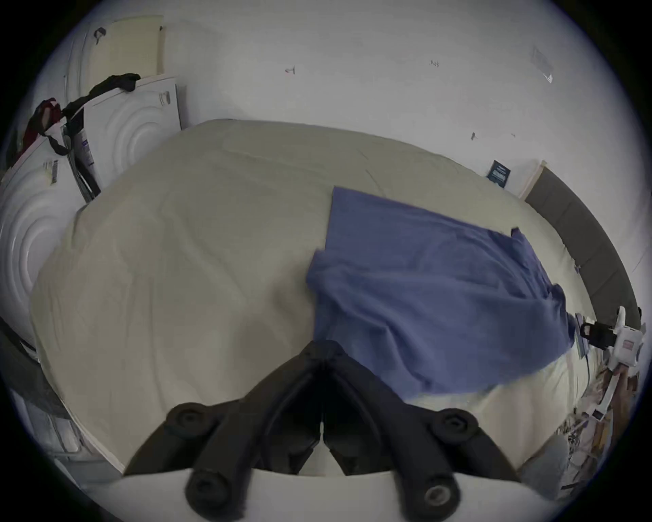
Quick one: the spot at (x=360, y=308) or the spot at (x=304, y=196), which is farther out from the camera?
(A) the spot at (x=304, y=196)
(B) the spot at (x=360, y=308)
A
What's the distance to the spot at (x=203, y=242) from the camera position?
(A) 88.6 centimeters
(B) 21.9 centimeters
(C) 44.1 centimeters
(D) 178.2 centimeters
B
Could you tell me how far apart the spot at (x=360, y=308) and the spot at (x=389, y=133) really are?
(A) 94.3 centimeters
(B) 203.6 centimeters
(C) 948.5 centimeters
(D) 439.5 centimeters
A
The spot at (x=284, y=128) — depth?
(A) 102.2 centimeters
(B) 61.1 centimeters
B
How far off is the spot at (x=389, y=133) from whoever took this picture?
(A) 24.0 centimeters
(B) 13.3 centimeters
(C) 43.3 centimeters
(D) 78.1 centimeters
D
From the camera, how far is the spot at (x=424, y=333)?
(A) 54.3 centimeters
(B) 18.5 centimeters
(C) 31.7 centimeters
B
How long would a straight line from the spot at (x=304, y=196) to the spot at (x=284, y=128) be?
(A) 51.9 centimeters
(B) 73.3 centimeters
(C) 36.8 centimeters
A
